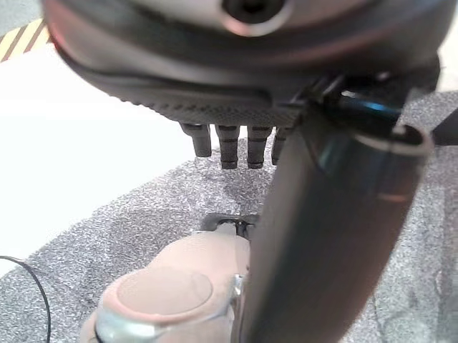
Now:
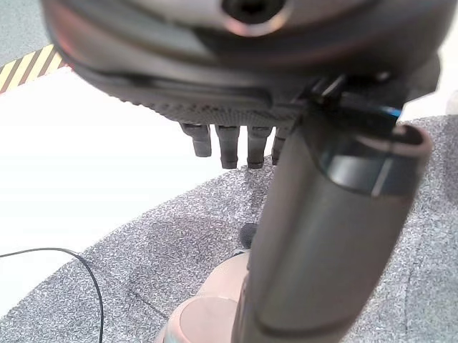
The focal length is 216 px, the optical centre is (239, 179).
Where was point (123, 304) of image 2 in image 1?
[74, 313]
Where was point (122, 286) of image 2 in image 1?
[72, 293]
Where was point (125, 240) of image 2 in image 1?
[74, 241]
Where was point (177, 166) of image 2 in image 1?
[131, 157]
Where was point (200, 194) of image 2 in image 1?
[157, 186]
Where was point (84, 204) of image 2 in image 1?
[27, 205]
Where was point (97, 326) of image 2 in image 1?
[45, 339]
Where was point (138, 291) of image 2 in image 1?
[91, 296]
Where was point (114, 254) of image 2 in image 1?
[62, 258]
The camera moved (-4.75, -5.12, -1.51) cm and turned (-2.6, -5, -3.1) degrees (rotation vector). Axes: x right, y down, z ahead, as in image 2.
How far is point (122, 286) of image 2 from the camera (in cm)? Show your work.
In image 1: (72, 293)
Lens distortion: small
Without the rotation = (72, 293) rotated by (2.6, 5, 3.1) degrees = (98, 267)
Parallax in x = 98 - 122 = -24 px
Pixels from centre = 98 - 239 = -141 px
Depth = (focal length * move right - pixels from centre * move ahead) / parallax = (216 * (-4.75) - (-141) * (-1.51)) / (-24) = (-1026 - 212.91) / (-24) = -1238.91 / (-24) = 51.6 cm
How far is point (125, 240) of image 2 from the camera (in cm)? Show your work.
In image 1: (74, 241)
Lens distortion: small
Without the rotation = (74, 241) rotated by (2.6, 5, 3.1) degrees = (101, 219)
Parallax in x = 101 - 125 = -24 px
Pixels from centre = 101 - 239 = -138 px
Depth = (focal length * move right - pixels from centre * move ahead) / parallax = (216 * (-4.75) - (-138) * (-1.51)) / (-24) = (-1026 - 208.38) / (-24) = -1234.38 / (-24) = 51.4 cm
